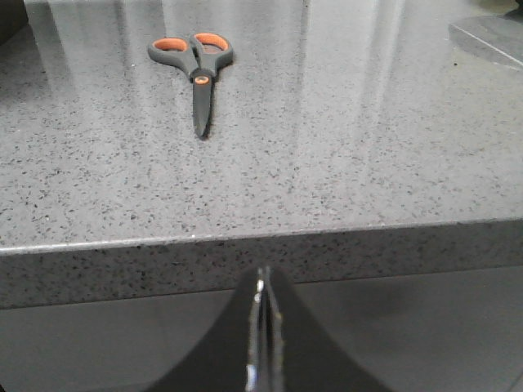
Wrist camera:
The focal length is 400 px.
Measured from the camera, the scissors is 36 cm away.
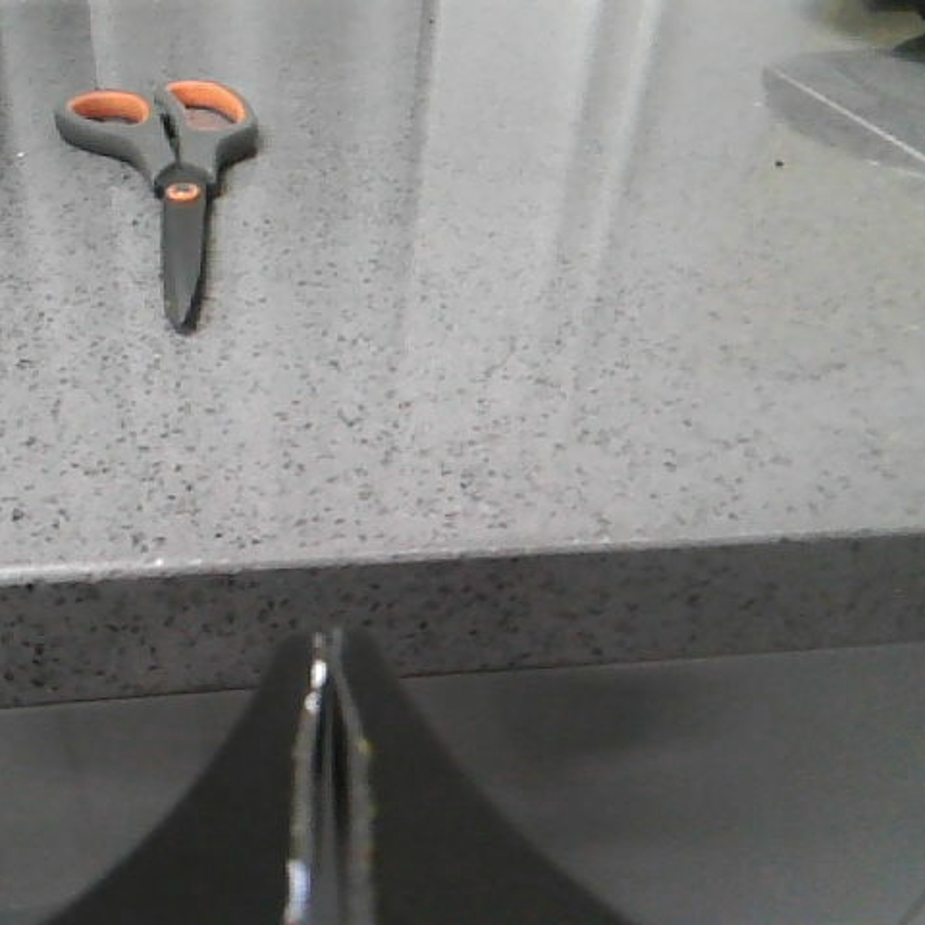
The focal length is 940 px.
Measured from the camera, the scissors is 36 cm away.
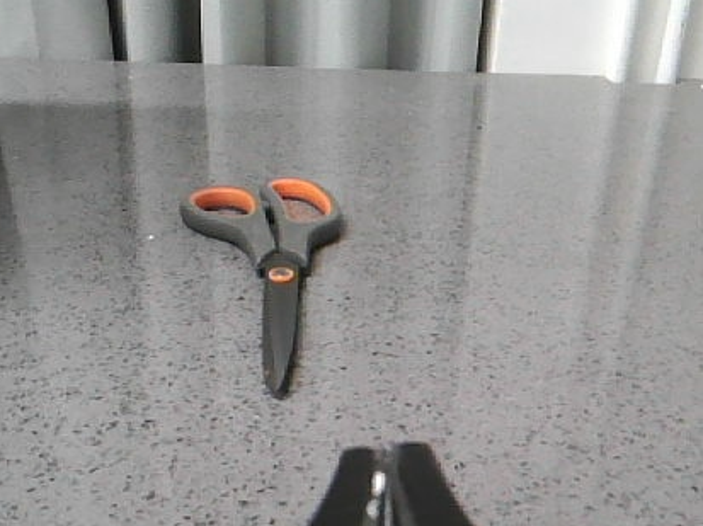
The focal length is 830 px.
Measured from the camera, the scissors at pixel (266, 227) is 40 cm away.
